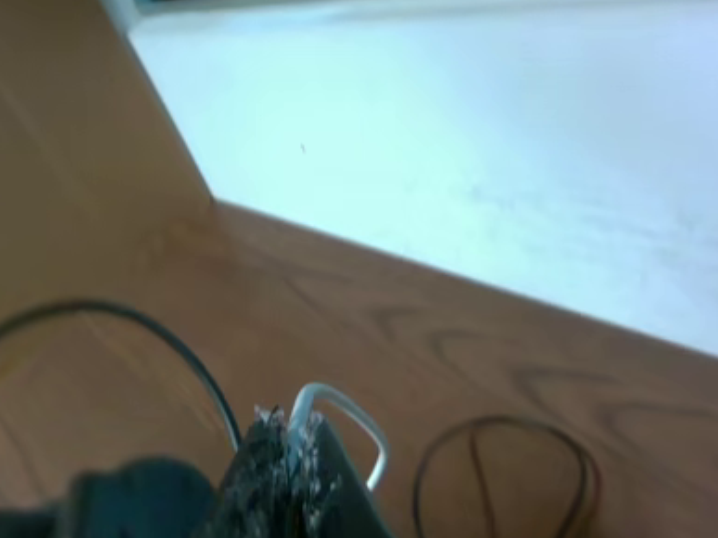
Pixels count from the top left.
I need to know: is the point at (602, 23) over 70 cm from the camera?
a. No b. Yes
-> a
